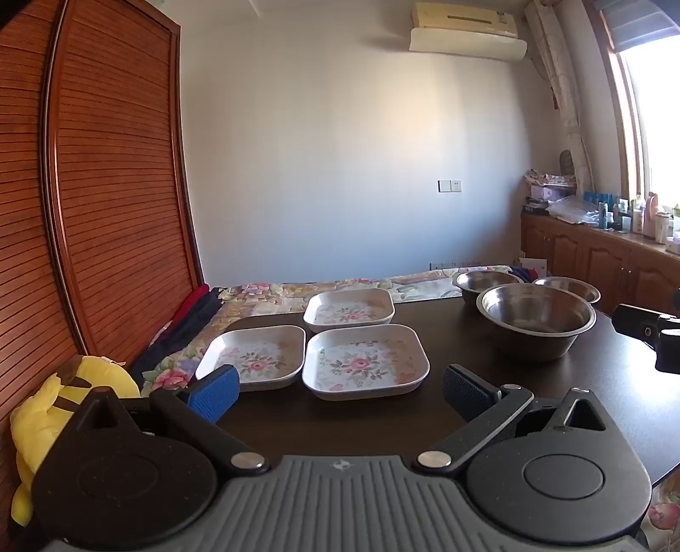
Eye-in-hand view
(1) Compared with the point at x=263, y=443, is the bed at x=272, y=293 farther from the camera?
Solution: Yes.
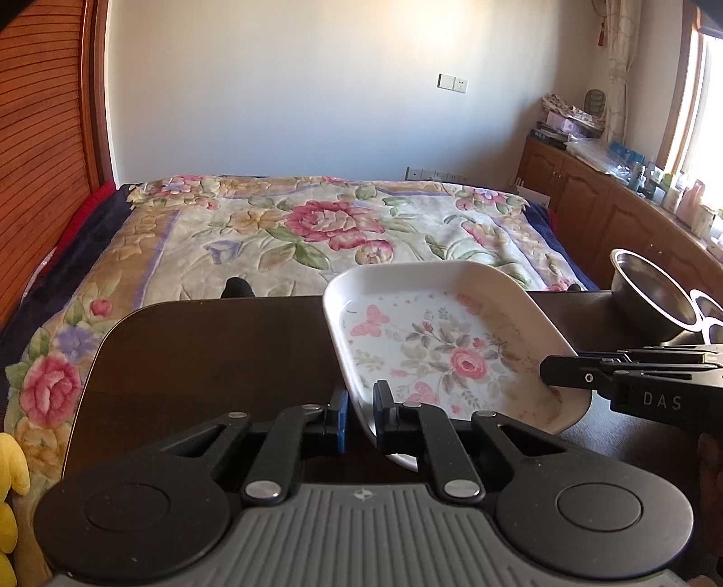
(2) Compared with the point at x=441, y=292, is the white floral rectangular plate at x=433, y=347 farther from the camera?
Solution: No.
